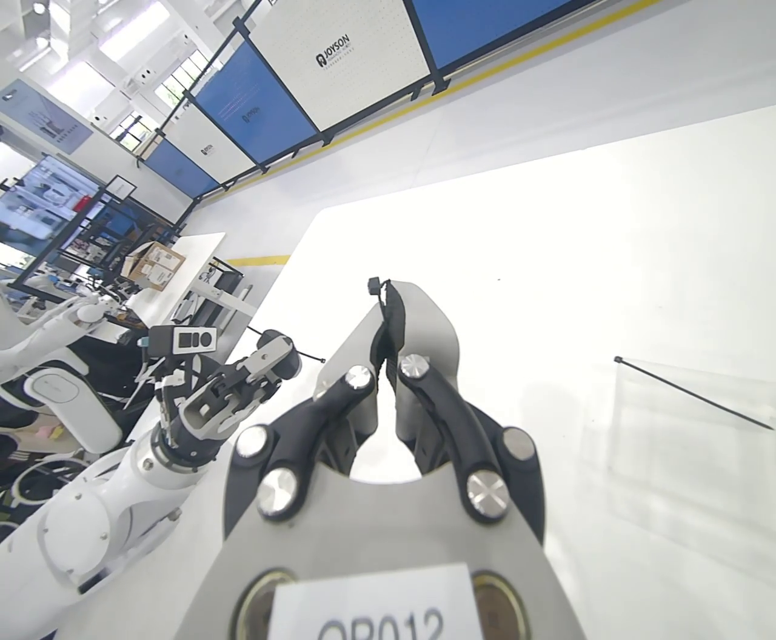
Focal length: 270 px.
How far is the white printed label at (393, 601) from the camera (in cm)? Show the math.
Real span ≈ 3.3 cm
Edges: (273, 601), (474, 601)
Span in the image = 474 − 273 = 201 px
Distance = focal length × real span ÷ span in the image = 270 × 3.3 ÷ 201 = 4.4 cm
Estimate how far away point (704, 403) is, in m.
0.219
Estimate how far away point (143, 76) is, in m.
3.639
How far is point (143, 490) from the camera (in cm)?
26.5
